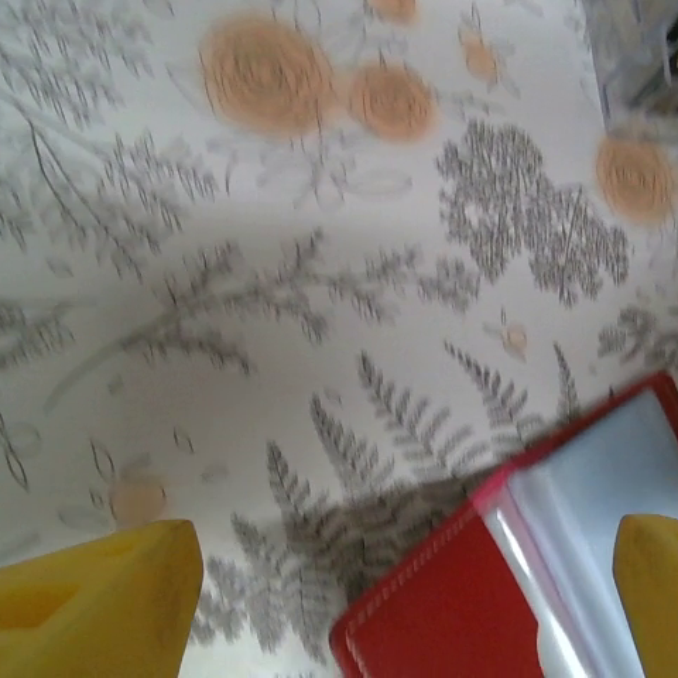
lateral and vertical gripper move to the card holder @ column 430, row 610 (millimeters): right: 6, down: 58
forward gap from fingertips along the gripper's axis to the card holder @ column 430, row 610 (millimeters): 31
